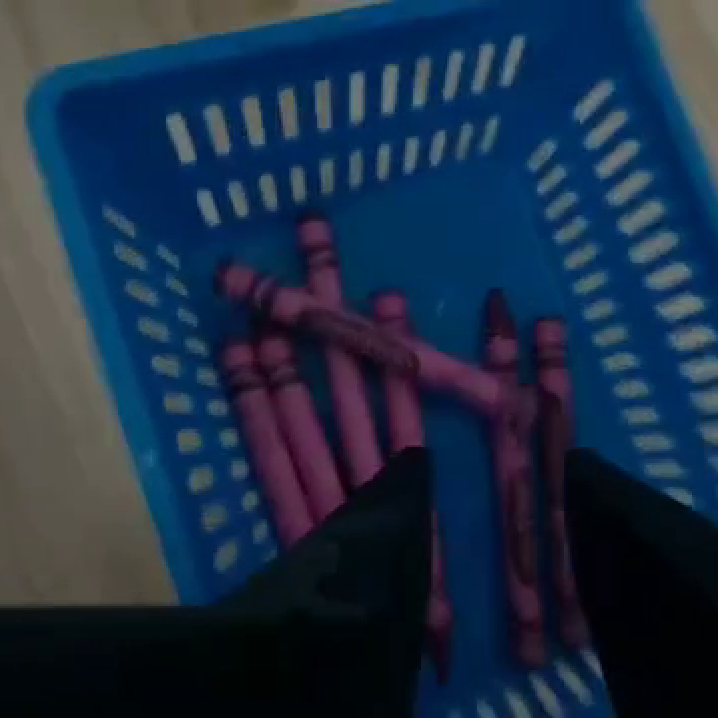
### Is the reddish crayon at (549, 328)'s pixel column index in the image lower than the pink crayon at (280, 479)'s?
no

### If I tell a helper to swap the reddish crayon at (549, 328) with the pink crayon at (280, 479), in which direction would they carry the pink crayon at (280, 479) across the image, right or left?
right

